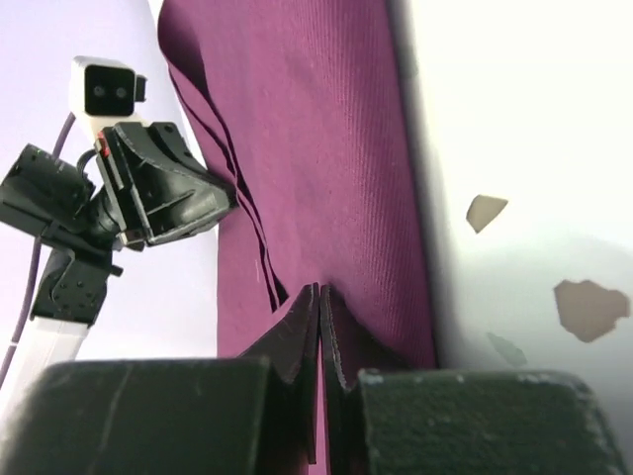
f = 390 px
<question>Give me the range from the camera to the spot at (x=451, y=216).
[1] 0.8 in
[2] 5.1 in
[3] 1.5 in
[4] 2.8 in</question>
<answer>[4]</answer>
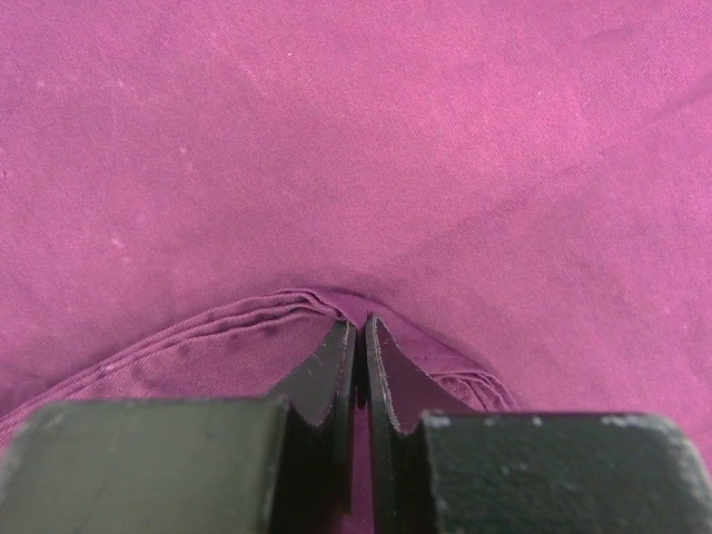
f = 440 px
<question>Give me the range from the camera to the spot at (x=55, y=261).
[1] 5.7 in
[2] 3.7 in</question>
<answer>[1]</answer>
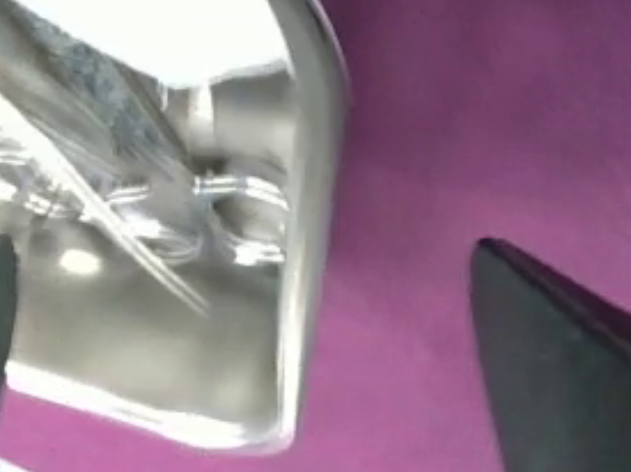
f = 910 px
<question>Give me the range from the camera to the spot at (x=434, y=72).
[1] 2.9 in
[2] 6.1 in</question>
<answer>[2]</answer>
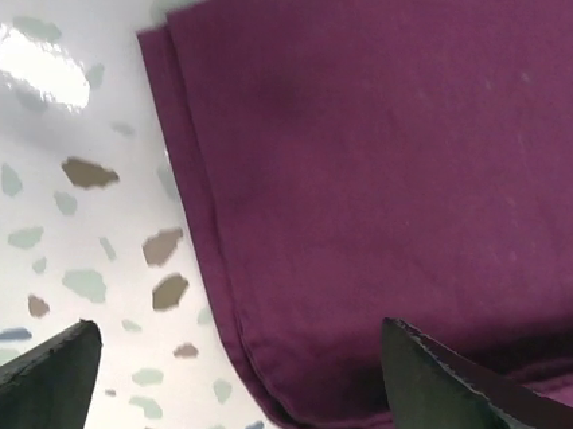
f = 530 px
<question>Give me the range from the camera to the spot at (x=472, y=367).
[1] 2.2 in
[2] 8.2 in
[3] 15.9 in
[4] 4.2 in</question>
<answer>[4]</answer>
